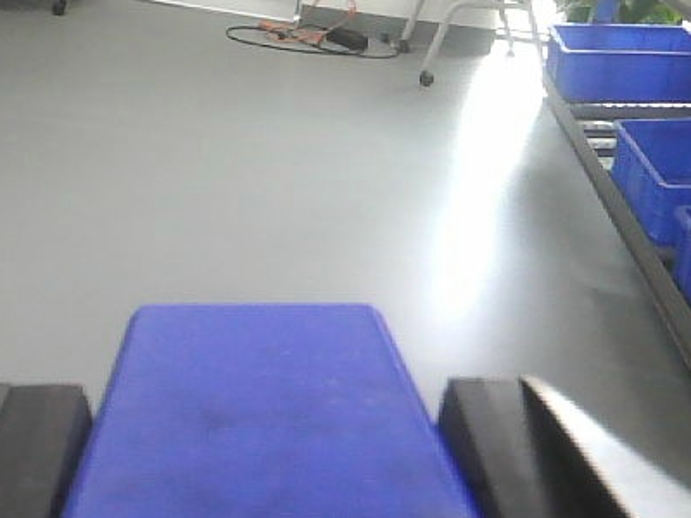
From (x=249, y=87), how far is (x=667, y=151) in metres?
1.484

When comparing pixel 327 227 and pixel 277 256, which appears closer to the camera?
pixel 277 256

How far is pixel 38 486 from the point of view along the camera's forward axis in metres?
0.086

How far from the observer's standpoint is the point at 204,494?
0.276 ft

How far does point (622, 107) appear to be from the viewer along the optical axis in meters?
2.853

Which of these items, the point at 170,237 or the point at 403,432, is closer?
the point at 403,432

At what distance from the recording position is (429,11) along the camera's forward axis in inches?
152.68

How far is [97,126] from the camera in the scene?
2.623 metres

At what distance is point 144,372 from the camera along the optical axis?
0.103 metres

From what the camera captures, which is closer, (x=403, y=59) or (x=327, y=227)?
(x=327, y=227)

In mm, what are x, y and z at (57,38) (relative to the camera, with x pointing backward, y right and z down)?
(-3300, -1143, -877)

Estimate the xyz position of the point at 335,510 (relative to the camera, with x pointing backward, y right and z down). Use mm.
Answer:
(-84, -1, 24)

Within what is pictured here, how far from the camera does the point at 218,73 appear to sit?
3.217 meters

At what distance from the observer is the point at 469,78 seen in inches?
139.52

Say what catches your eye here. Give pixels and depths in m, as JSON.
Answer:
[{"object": "grey floor", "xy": [144, 164], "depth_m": 2.440}]

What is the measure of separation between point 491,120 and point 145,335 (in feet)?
10.202

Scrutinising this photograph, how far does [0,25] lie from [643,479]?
12.097ft

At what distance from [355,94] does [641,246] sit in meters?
1.456
